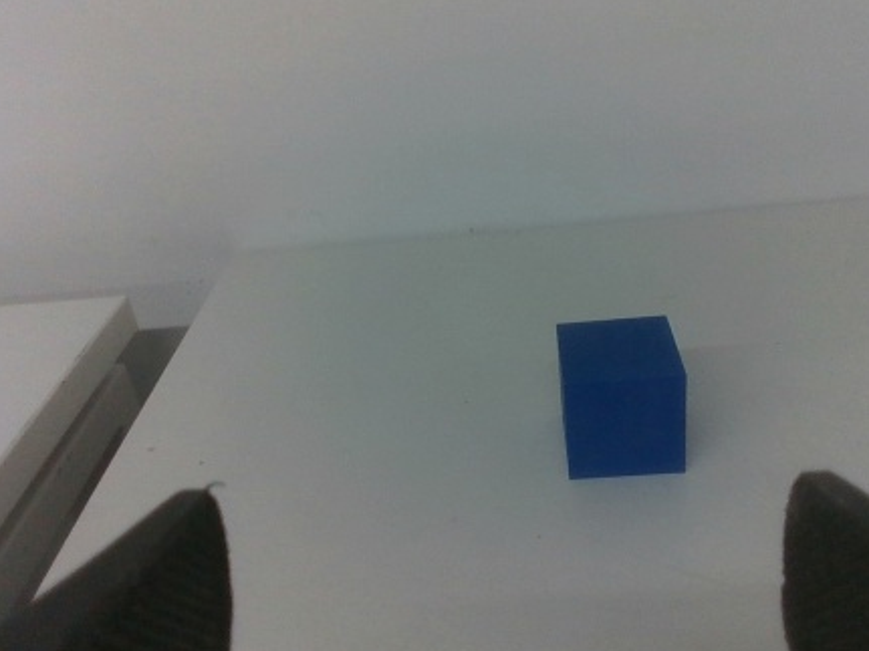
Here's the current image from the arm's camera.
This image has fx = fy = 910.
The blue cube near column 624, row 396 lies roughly 259 mm from the fingertips.
